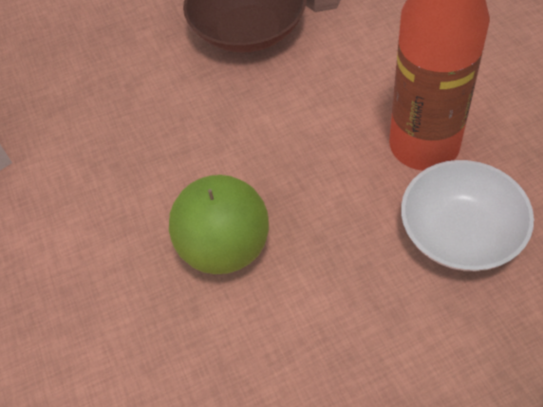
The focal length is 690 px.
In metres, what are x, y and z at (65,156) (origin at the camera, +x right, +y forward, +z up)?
(-0.178, 0.608, 0.041)

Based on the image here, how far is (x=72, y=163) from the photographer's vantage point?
0.602 meters

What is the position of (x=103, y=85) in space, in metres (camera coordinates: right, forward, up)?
(-0.156, 0.651, 0.109)

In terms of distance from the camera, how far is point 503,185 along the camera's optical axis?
52.9 centimetres

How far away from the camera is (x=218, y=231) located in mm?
479

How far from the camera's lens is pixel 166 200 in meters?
0.573

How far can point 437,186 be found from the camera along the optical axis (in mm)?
542

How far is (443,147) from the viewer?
1.782ft

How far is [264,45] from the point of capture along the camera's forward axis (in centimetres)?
62.5

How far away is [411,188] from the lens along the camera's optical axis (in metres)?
0.527

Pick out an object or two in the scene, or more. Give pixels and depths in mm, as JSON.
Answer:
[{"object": "bowl", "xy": [245, 6], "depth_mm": 691}]
